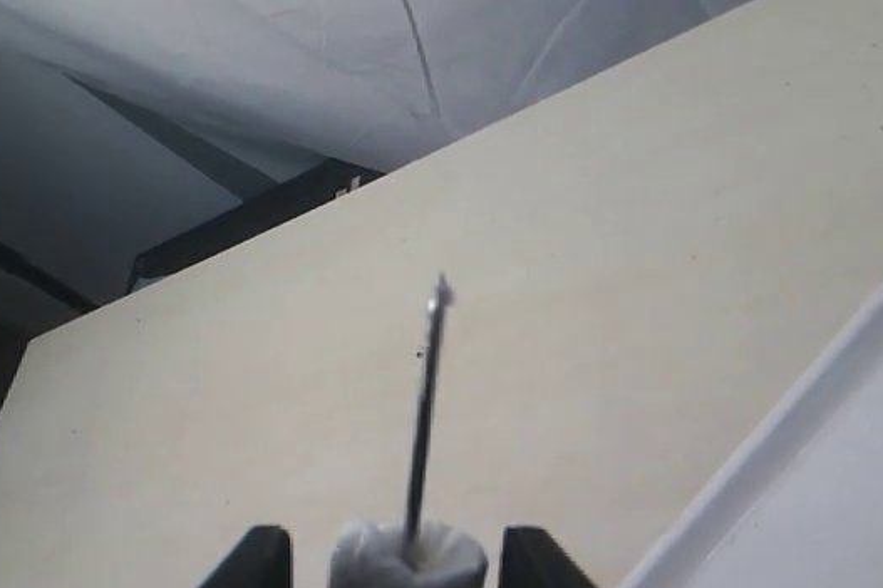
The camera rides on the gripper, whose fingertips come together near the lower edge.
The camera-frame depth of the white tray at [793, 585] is 12.4 in.
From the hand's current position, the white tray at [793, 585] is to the right.
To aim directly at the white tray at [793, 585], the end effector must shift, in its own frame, down.
